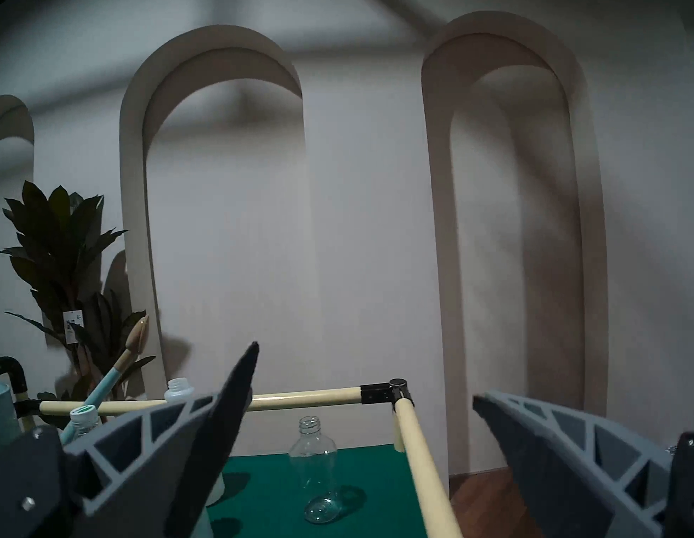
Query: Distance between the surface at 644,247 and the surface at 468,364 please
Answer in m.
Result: 1.00 m.
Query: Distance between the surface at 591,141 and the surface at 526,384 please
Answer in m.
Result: 1.20 m.
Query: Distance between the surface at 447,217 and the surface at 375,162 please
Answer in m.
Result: 0.45 m.
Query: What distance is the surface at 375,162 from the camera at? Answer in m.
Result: 1.41 m.
